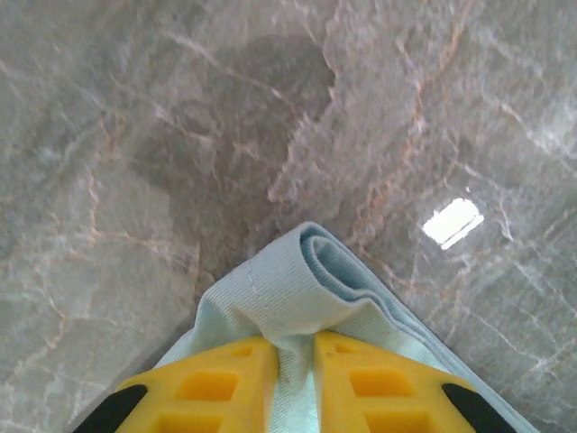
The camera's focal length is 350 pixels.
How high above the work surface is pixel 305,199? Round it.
0 inches.
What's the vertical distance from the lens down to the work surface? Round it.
3 inches.
